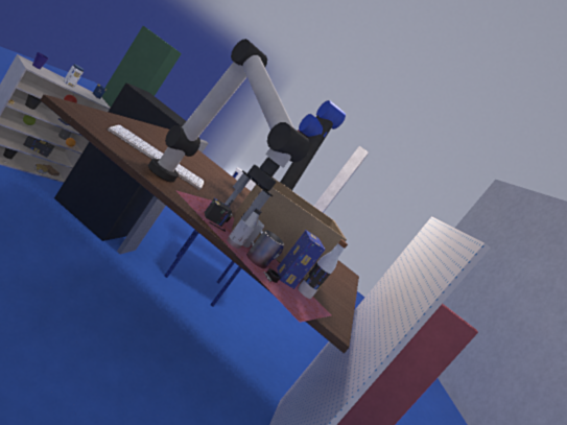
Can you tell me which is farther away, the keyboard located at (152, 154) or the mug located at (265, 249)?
The keyboard.

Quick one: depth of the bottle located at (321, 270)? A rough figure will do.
1.4 metres.

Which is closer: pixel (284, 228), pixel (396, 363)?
Pixel (284, 228).

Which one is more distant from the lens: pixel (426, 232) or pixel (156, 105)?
Pixel (156, 105).

